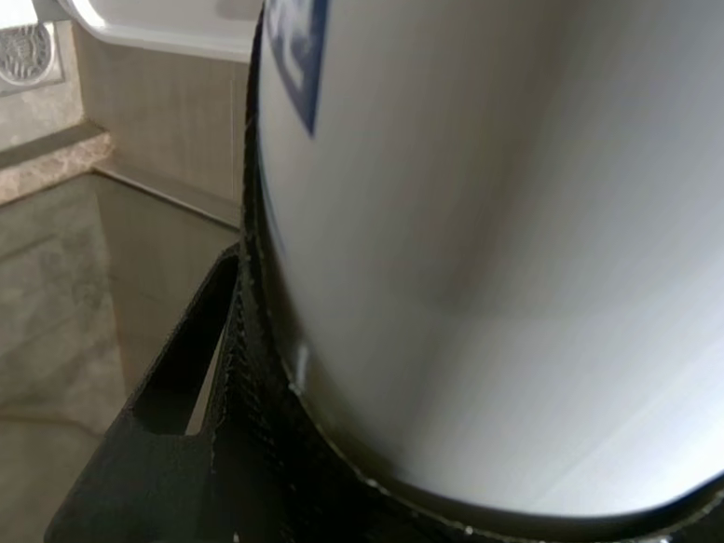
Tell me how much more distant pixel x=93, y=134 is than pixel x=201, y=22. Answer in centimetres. 54.4 centimetres farther.
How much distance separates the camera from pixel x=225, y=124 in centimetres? Around 72.4 centimetres.
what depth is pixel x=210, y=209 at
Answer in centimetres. 76.6 centimetres from the camera.
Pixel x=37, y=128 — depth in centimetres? It's about 79.4 centimetres away.
